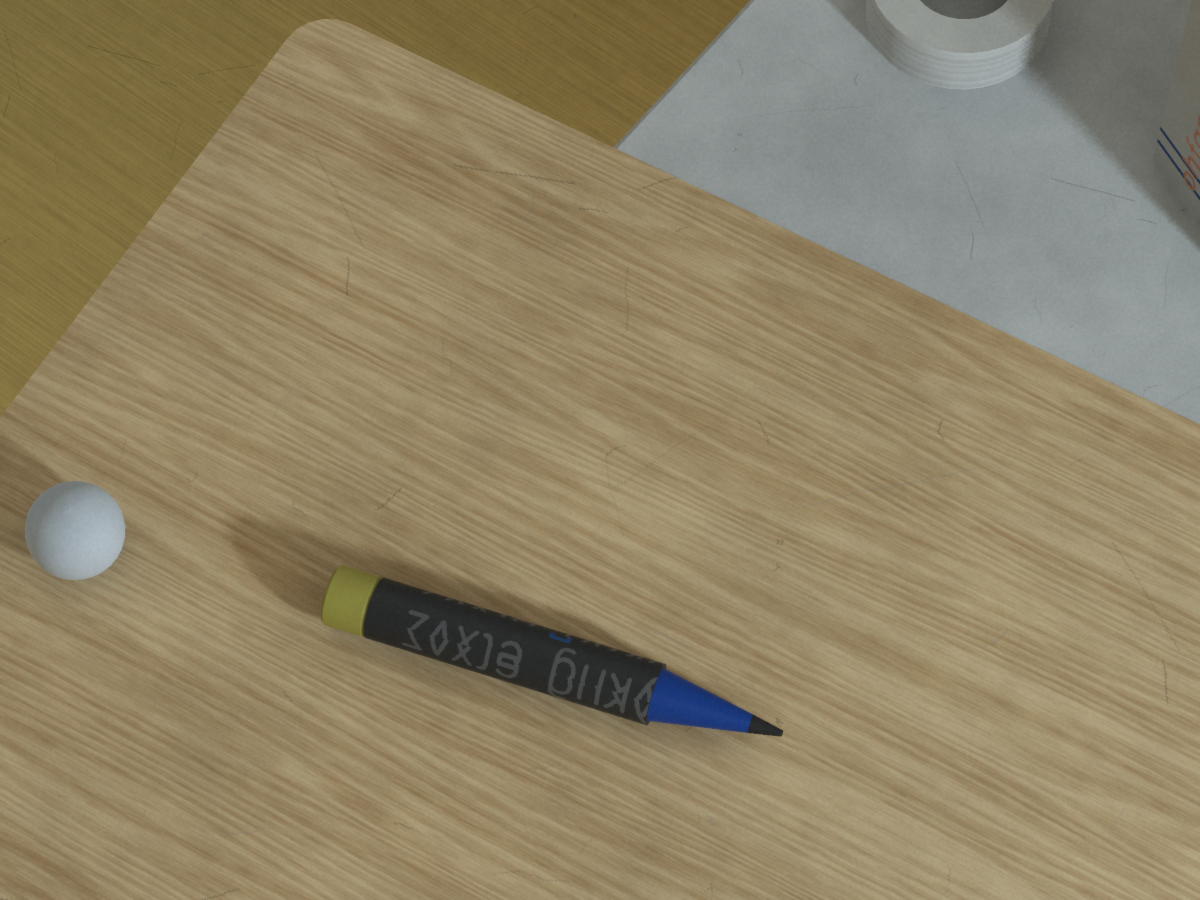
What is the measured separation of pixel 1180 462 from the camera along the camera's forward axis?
3.027 ft

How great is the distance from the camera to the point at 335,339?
3.105ft

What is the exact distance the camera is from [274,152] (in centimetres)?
97.8

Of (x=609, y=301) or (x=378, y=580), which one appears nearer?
(x=378, y=580)

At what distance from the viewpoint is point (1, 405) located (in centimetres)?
194.9

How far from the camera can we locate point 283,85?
0.990 m

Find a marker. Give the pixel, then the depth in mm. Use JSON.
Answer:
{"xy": [525, 654], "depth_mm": 878}

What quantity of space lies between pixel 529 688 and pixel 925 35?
0.241m

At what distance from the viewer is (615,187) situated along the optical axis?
970 millimetres

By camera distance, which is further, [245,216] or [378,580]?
[245,216]

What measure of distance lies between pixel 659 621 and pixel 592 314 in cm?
10.2

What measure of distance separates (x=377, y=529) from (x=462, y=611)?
0.151 feet

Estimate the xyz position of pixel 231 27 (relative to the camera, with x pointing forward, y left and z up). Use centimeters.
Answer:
(208.0, 23.8, 27.3)

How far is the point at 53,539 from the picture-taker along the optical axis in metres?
0.889

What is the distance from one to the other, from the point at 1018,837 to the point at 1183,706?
0.061 meters

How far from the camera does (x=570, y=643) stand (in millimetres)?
880

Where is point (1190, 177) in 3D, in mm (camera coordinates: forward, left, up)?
(951, -174, 81)
